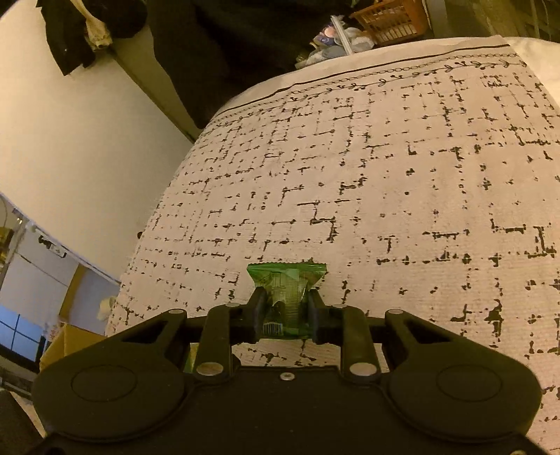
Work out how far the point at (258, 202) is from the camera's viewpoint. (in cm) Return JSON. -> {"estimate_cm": 27.8}
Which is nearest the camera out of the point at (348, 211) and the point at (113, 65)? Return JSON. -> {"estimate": "point at (348, 211)"}
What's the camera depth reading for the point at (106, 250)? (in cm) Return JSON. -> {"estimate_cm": 106.6}
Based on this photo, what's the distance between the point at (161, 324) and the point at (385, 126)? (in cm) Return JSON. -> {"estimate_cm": 25.5}
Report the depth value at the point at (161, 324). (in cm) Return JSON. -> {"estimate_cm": 7.9}
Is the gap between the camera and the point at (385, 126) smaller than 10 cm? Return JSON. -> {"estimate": false}
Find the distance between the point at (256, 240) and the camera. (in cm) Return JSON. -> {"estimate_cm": 25.1}
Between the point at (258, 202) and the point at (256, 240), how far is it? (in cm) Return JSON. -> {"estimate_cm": 4.8}
